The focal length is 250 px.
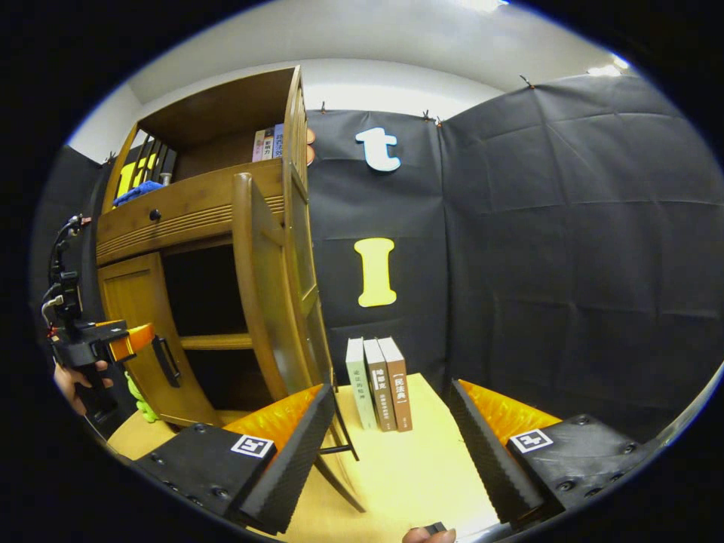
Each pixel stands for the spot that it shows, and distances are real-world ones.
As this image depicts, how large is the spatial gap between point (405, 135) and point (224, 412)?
1536mm

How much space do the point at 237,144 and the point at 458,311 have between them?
1268 millimetres

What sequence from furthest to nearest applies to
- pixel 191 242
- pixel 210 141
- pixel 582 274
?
pixel 210 141, pixel 582 274, pixel 191 242

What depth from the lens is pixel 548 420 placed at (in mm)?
62

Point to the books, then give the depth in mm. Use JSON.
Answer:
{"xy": [378, 385], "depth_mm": 511}

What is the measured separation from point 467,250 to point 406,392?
2.473 ft

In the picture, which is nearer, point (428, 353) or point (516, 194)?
point (516, 194)

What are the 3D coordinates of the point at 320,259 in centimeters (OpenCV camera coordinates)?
(-17.3, -5.8, 98.5)

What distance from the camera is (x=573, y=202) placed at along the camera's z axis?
0.515 m

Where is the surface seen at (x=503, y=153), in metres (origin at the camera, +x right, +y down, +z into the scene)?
(0.561, -0.559, 0.755)

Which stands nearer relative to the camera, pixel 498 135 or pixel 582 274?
pixel 582 274

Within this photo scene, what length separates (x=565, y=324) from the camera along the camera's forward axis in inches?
22.31

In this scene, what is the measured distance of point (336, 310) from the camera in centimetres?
101.4

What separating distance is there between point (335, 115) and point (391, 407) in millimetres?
1426

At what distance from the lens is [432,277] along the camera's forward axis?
1.112 metres

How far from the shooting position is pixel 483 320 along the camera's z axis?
36.60 inches

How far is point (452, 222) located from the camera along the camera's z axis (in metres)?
1.076

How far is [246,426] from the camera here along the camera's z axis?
8.3 cm
